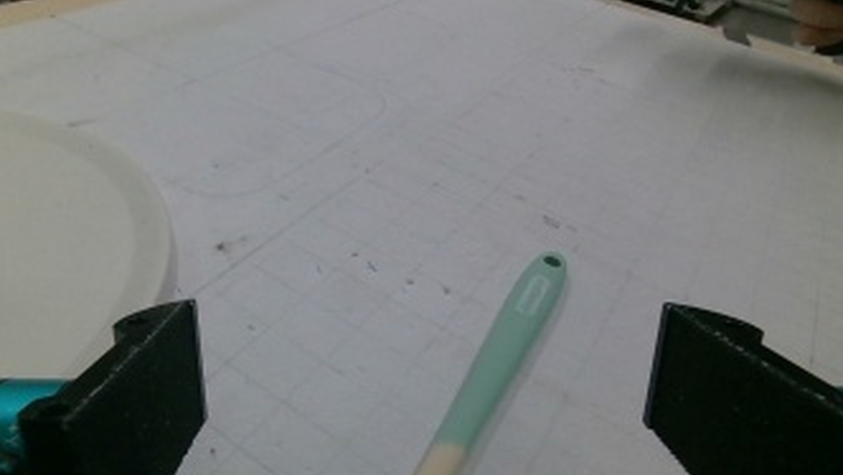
* **distance from camera to the green handle:** 21 cm
